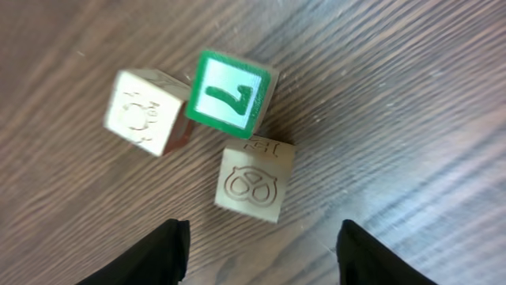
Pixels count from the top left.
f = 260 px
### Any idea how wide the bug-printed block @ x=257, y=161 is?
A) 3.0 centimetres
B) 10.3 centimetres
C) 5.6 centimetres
A) 3.0 centimetres

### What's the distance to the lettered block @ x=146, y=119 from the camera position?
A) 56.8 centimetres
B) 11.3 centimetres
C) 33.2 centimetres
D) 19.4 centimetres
B) 11.3 centimetres

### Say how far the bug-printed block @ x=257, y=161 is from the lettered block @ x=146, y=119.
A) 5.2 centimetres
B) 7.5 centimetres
A) 5.2 centimetres

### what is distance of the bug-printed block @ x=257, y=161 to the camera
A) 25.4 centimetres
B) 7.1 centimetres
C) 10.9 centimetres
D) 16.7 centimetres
C) 10.9 centimetres

